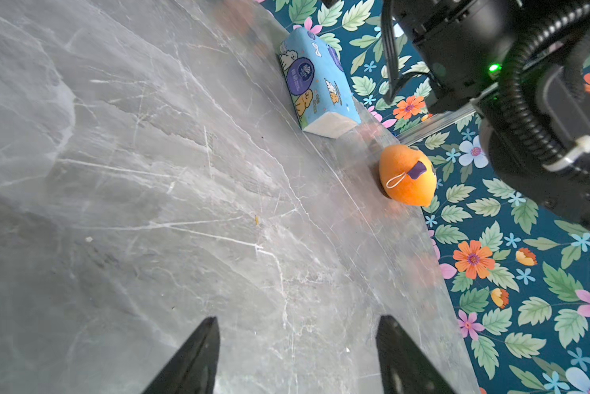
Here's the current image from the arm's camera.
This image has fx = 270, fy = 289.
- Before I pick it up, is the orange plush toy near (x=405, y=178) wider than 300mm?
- no
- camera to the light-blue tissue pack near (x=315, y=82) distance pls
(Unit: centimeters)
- 36.4cm
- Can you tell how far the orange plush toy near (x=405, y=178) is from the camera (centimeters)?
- 47.5cm
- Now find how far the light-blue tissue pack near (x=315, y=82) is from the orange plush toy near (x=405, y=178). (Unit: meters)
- 0.235m
